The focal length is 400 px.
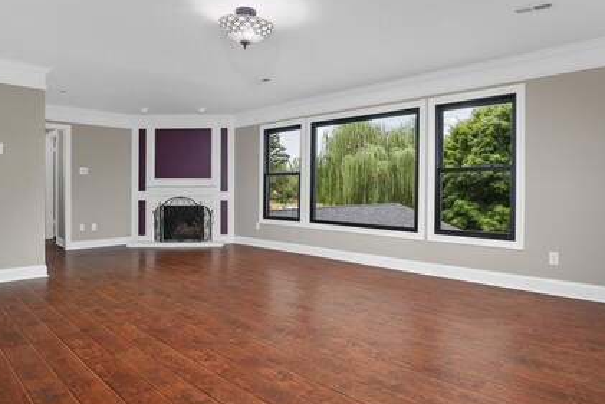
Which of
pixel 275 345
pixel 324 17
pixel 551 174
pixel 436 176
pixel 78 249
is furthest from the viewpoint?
pixel 78 249

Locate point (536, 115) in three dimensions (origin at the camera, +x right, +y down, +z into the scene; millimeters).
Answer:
(2373, -876, 4017)

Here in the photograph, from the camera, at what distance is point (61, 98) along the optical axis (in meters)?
5.87

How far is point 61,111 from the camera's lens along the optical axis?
6385mm

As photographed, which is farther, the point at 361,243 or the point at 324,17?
the point at 361,243

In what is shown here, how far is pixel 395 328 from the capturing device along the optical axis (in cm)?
296

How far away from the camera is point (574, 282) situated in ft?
12.6

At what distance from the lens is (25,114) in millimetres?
4403

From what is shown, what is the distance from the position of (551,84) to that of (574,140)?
605 millimetres

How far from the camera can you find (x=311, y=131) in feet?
20.4

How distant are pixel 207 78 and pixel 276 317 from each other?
314cm

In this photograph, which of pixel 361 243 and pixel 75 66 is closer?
pixel 75 66

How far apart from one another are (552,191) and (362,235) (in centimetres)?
233

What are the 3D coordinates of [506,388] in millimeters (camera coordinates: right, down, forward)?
(1063, 972, 2085)

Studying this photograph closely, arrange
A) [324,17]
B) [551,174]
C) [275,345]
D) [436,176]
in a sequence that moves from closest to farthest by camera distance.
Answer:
[275,345] → [324,17] → [551,174] → [436,176]

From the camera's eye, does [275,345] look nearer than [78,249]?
Yes

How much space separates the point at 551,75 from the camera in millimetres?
3924

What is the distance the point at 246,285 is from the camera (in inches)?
167

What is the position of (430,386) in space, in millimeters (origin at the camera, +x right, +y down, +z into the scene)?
(674, 968, 2107)

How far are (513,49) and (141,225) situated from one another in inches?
251

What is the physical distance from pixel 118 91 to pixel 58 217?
307cm

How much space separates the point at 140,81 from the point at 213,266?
2.56 m

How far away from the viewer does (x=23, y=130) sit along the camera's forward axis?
14.4 ft
